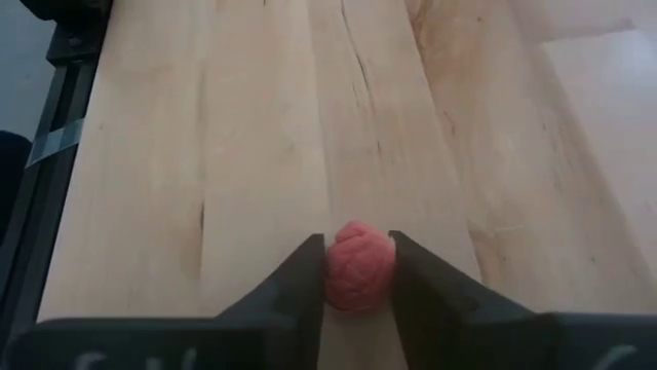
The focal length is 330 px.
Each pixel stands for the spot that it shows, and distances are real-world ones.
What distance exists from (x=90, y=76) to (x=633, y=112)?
0.230 metres

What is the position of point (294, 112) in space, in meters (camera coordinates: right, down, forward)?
(-0.013, -0.031, 0.136)

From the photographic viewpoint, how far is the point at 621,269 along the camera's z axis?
0.335 feet

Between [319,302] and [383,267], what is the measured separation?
0.021 meters

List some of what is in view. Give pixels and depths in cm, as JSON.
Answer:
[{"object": "pink lumpy fruit", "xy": [358, 264], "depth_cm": 9.3}]

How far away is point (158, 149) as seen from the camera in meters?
0.136

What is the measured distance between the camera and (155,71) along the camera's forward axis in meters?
0.154

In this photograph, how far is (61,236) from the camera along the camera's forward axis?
0.125 metres

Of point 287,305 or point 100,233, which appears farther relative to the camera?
point 100,233

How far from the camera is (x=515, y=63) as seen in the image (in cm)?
13.6

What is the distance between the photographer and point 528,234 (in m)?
0.109

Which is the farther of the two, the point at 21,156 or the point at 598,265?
the point at 21,156

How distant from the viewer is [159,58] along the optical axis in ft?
0.514

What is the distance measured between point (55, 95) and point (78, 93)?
0.010 meters

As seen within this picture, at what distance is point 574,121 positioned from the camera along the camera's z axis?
0.403ft

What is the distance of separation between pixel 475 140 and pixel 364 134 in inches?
1.62

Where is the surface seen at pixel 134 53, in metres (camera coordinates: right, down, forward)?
(-0.092, -0.065, 0.160)

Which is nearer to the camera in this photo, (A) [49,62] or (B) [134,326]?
(B) [134,326]
